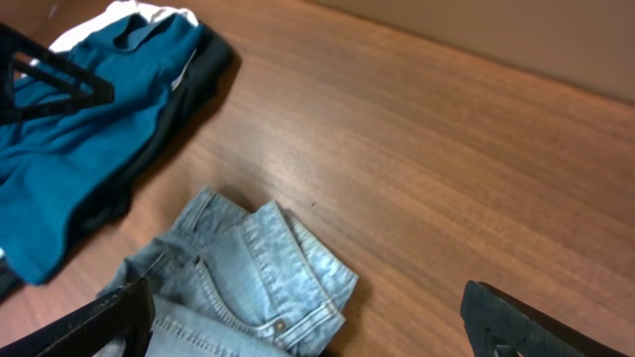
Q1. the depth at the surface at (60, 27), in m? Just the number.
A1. 0.614

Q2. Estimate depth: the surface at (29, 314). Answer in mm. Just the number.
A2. 391

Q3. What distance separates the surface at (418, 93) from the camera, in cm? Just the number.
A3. 33.8

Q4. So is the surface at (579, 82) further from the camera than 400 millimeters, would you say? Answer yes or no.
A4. No

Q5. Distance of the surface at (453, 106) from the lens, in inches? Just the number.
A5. 12.7

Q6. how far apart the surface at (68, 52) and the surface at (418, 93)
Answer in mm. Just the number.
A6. 549

